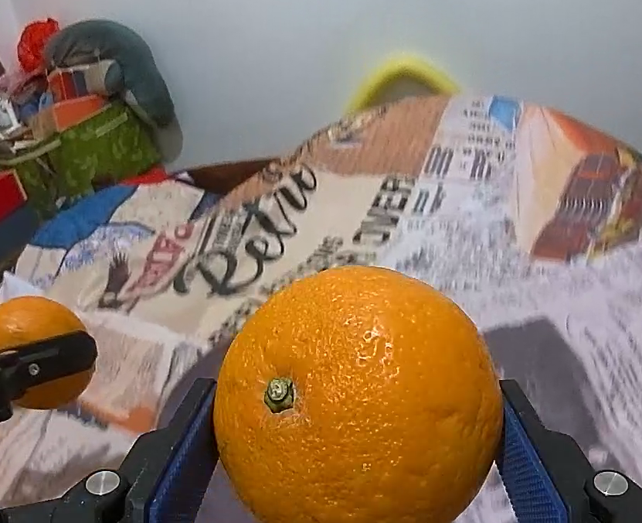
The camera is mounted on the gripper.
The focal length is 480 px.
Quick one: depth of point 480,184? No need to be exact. It's 55 cm away.
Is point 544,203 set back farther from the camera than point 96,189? no
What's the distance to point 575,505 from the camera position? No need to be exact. I'd estimate 6 cm.
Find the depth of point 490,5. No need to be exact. Estimated at 123 cm.
